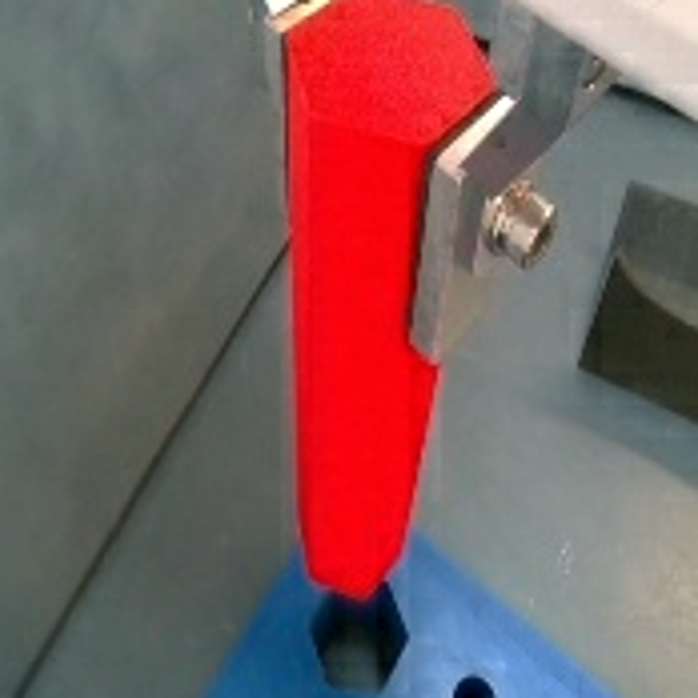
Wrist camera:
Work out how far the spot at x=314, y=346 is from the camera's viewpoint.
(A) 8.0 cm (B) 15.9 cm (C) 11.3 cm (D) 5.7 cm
(B)
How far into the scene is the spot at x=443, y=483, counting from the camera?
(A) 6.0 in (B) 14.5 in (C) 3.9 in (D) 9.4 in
(B)
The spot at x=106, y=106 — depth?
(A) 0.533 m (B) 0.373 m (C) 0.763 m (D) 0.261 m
(B)
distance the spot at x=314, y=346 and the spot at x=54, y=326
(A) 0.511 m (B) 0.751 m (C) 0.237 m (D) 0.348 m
(C)
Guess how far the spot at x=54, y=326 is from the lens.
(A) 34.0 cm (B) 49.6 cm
(A)
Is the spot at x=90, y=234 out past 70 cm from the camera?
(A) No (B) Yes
(A)
